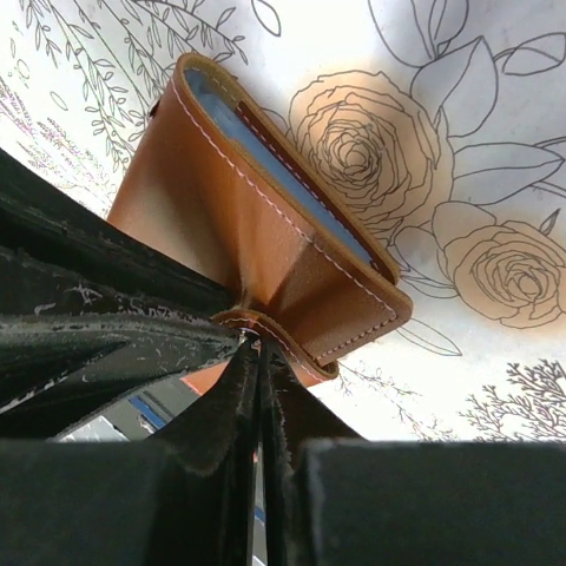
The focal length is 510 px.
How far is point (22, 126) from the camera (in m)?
0.188
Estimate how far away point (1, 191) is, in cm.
9.7
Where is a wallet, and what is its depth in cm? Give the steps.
Pixel: (225, 201)
Opposite edges: (148, 124), (352, 350)
Size in pixels = sqrt((352 - 148)**2 + (350 - 124)**2) = 304 px
True size ~ 7.6 cm
Distance = focal length * true size / size in pixels = 510 * 7.6 / 304 = 12.8 cm
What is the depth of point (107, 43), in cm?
13.7
